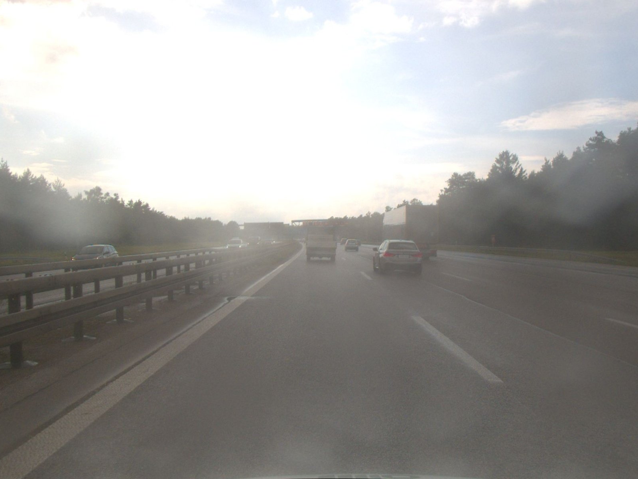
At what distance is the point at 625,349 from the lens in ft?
30.0

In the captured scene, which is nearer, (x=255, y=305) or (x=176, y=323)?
(x=176, y=323)

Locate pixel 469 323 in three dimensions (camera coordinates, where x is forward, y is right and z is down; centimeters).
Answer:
(1192, 281, 148)

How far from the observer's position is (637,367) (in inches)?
304

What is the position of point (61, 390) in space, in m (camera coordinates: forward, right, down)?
(6.63, -2.62, 1.46)

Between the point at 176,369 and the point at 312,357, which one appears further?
the point at 312,357

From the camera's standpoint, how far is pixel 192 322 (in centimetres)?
1209

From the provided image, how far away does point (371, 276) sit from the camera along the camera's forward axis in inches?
1024

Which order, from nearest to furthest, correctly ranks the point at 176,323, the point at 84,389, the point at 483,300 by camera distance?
the point at 84,389 → the point at 176,323 → the point at 483,300

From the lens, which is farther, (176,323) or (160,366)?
(176,323)

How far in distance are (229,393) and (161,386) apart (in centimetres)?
71

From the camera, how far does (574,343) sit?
946cm

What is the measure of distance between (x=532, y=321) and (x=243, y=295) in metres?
7.99

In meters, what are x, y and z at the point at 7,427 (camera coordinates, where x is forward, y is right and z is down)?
(5.42, -2.58, 1.49)

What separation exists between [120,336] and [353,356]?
4048 millimetres

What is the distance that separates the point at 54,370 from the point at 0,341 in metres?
0.87

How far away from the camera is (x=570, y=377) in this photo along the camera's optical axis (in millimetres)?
7243

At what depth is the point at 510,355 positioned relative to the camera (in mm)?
8429

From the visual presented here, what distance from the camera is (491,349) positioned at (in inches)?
356

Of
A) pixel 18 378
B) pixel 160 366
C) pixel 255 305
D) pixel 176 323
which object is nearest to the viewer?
pixel 18 378

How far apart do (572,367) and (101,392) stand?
5.43 metres

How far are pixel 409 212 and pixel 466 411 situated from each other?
42.8m

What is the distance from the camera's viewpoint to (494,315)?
13.0 m
